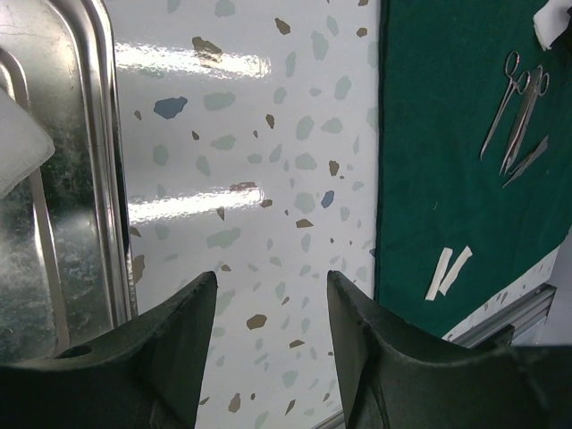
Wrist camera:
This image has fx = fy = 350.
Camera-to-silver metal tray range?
About 193 mm from the camera.
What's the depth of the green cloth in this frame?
Approximately 329 mm.
